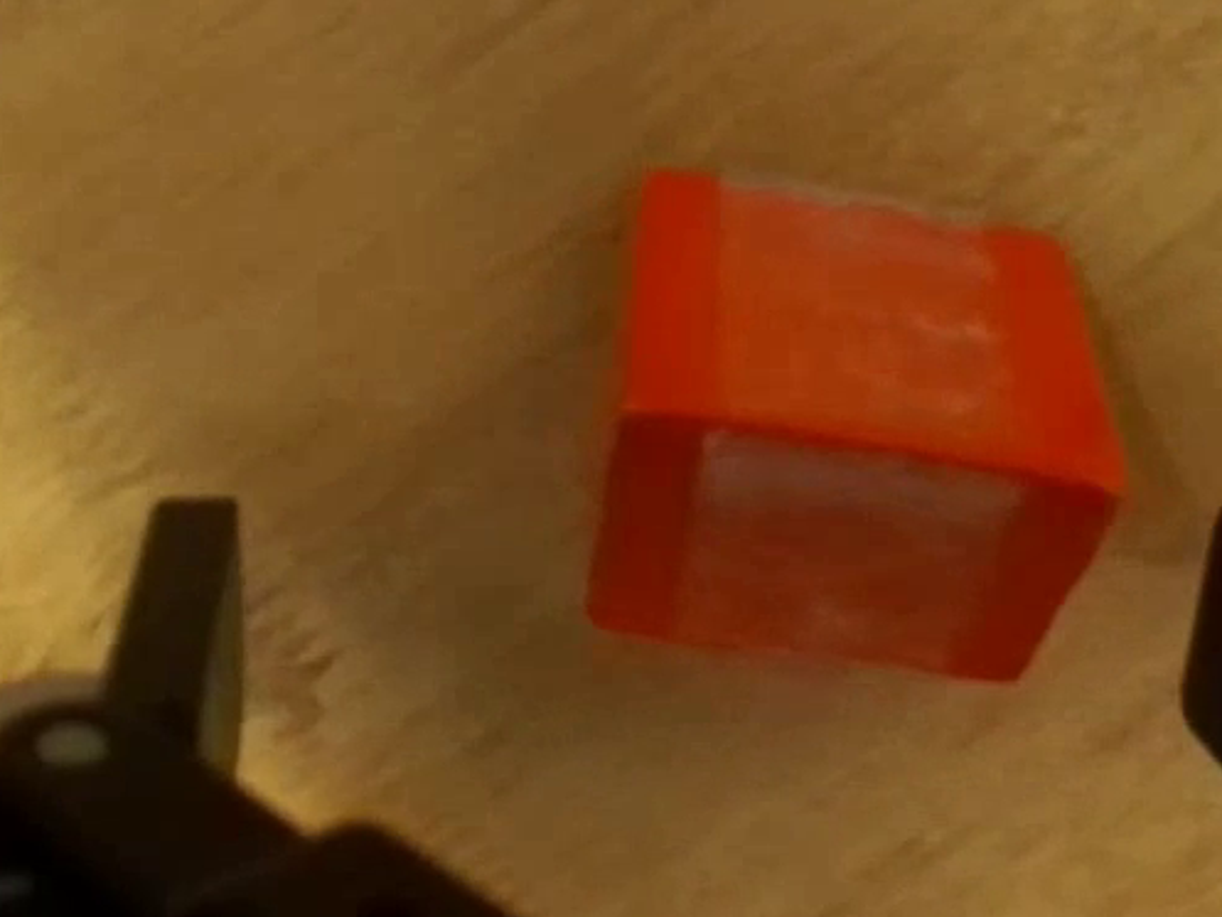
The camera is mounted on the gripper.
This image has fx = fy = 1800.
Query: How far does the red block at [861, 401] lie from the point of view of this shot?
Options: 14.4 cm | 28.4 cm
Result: 14.4 cm
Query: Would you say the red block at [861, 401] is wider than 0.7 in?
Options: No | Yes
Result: Yes
